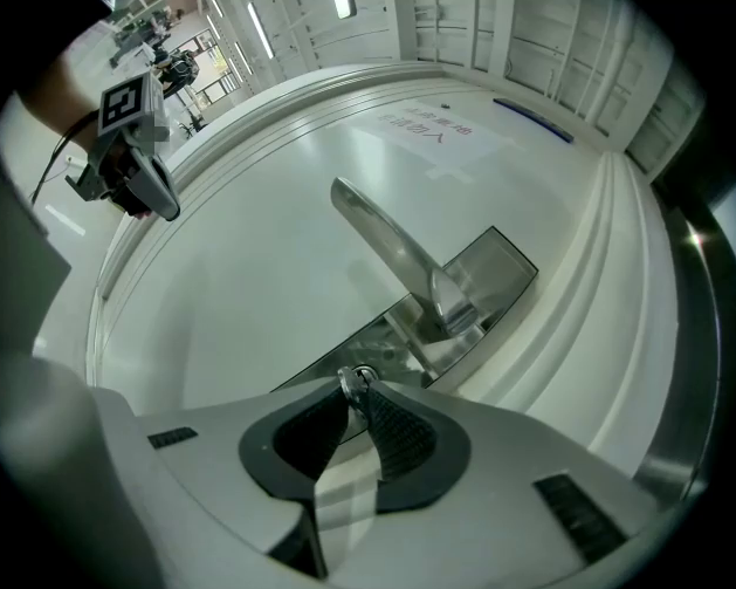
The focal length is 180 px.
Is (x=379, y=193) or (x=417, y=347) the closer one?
(x=417, y=347)

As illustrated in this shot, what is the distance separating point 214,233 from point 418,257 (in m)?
0.329

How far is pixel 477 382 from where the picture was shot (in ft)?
0.371

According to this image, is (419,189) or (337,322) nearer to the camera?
(337,322)

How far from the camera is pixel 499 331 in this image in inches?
5.03

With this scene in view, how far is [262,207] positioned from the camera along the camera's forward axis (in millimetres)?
230

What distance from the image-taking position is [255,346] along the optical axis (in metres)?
0.157

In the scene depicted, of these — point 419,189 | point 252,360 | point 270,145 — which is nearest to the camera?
point 252,360

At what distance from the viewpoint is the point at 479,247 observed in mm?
159

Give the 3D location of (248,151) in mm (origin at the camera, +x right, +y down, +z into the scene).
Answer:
(-321, -386, 342)

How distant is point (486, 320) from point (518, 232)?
12.2cm

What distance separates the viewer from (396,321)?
0.144 meters

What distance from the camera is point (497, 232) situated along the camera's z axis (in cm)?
16.4

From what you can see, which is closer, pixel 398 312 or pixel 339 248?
pixel 398 312

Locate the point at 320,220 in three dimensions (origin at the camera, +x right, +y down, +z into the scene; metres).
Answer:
(-0.058, -0.089, 0.200)

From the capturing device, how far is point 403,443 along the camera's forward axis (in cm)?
7.1

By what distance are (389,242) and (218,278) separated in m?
0.236

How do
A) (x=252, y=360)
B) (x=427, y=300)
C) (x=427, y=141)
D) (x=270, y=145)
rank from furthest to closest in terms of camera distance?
(x=270, y=145), (x=427, y=141), (x=252, y=360), (x=427, y=300)

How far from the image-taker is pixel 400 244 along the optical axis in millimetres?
94

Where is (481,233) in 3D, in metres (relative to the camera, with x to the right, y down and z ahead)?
(0.123, -0.066, 0.167)

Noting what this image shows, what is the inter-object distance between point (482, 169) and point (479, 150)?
6.4 cm

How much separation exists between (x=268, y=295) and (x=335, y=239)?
0.095 meters

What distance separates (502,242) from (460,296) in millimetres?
133
